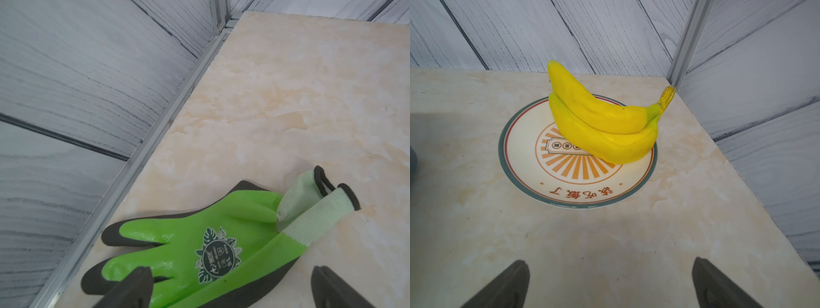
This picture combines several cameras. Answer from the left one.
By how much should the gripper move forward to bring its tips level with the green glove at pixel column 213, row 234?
2.2 in
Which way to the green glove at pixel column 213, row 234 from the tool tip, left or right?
left
